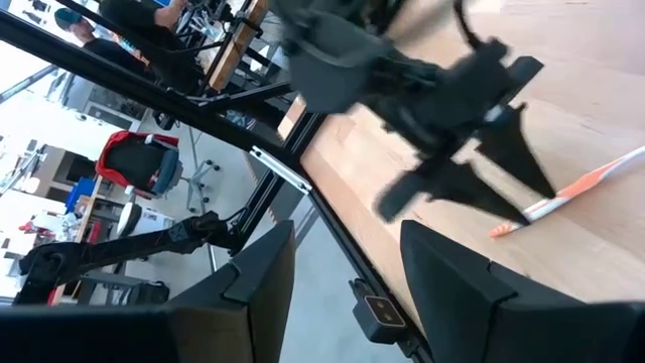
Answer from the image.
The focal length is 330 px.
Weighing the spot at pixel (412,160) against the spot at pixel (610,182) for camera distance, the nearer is the spot at pixel (610,182).
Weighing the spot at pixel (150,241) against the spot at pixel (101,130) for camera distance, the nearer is the spot at pixel (150,241).
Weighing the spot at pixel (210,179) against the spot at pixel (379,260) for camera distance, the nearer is the spot at pixel (379,260).
